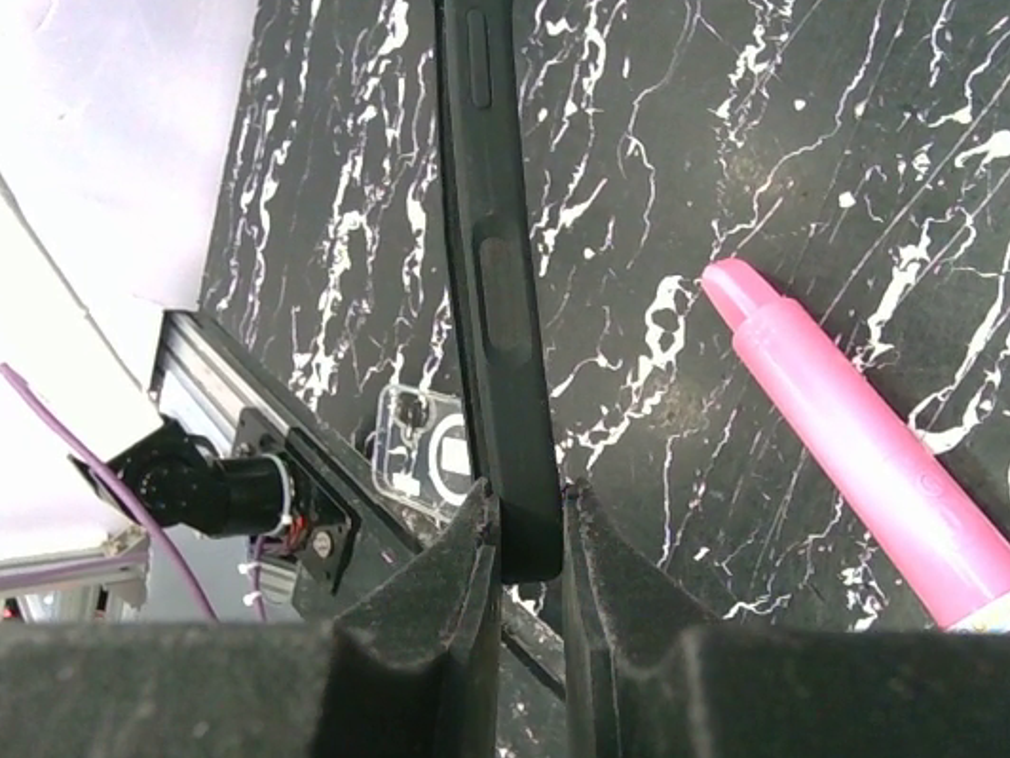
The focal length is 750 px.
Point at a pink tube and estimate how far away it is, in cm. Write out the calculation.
Pixel: (942, 542)
Endpoints: (878, 538), (947, 473)
Size in pixels = √((947 − 878)² + (538 − 473)²) = 95 px
Actual size ≈ 3.2 cm
Depth = focal length × actual size / size in pixels = 750 × 3.2 / 95 = 25.3 cm
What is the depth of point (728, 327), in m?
0.337
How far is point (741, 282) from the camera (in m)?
0.309
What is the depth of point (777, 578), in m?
0.318
